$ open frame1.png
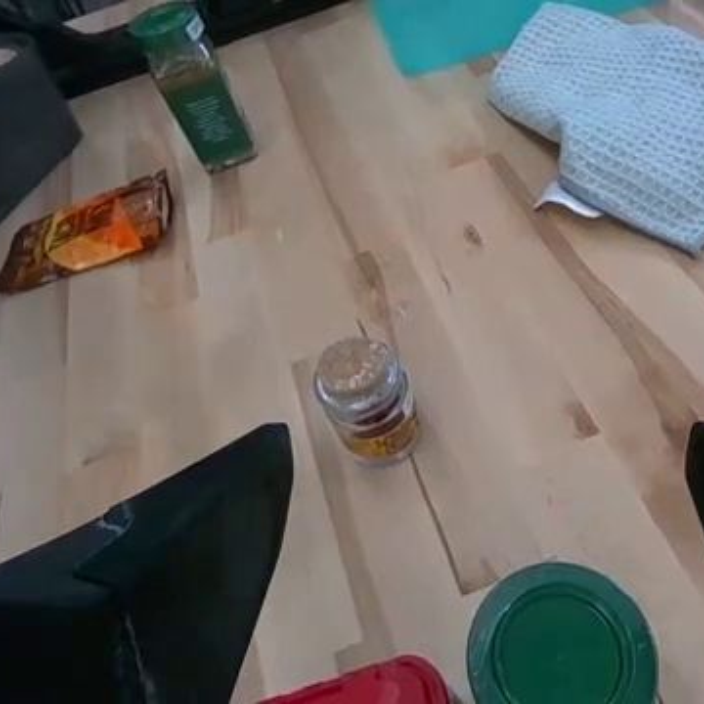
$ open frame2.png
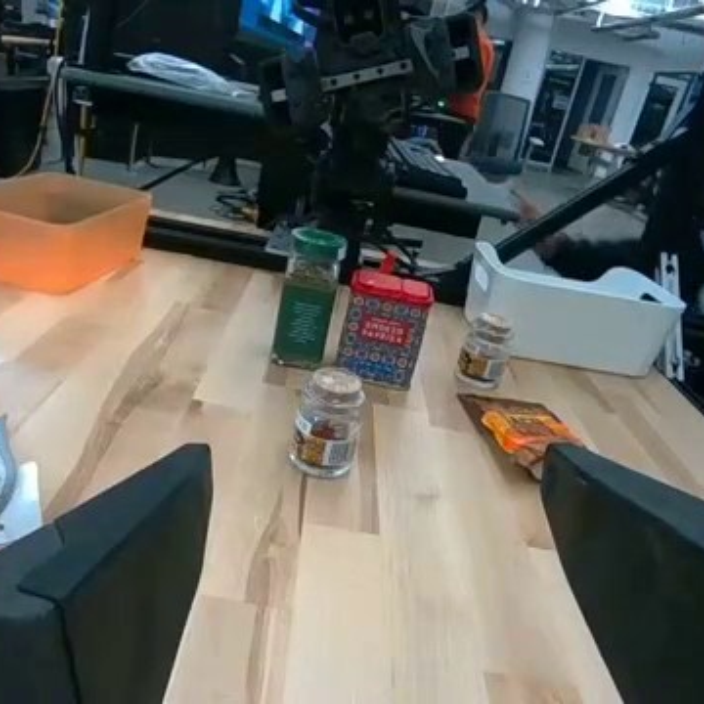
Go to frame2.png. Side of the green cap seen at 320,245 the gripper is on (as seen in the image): right
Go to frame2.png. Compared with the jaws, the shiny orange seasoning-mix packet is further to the right in the image.
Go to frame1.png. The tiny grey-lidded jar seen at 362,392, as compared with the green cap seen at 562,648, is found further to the left in the image.
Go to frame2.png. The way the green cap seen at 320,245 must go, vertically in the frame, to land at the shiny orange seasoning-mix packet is down.
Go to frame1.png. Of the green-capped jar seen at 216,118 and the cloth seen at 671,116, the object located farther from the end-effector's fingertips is the green-capped jar.
